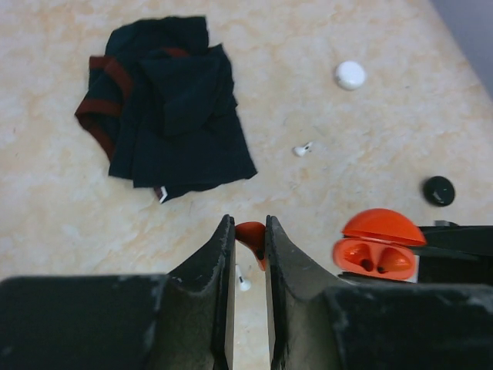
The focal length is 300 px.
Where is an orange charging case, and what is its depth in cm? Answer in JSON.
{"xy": [372, 250], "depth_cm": 17.9}
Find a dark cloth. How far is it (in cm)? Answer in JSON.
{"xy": [158, 105], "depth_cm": 36.5}
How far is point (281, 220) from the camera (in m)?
0.409
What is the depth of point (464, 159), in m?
0.509
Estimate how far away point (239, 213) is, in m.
0.399
